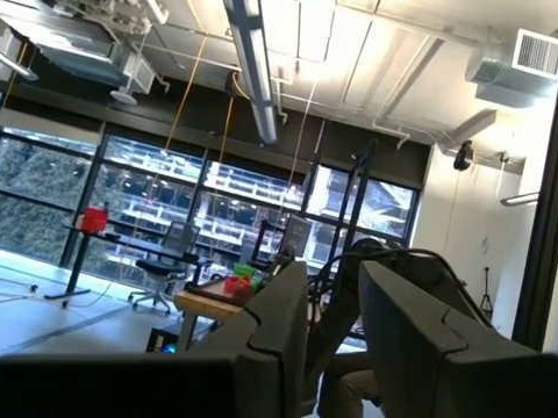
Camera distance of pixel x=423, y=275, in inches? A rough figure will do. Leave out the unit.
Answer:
19
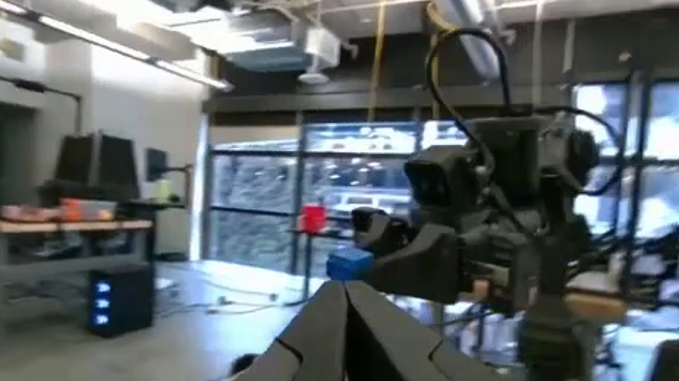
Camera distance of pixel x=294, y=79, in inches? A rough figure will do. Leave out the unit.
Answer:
217
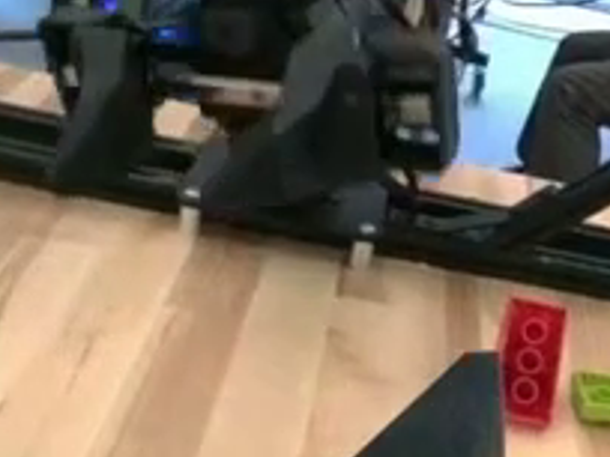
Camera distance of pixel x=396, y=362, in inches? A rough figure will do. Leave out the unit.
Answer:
21
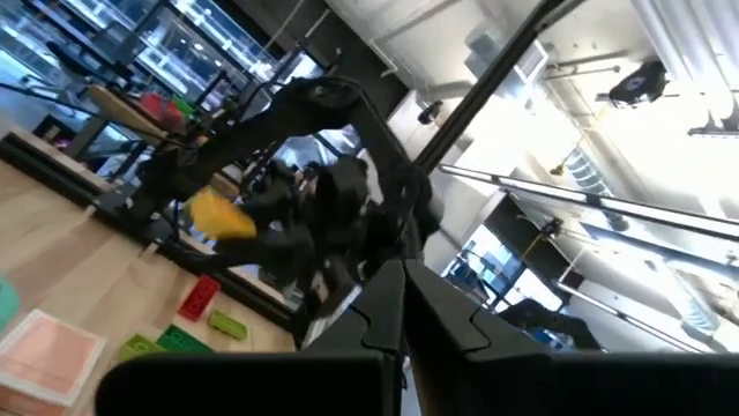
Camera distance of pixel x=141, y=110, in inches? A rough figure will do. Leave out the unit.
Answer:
73
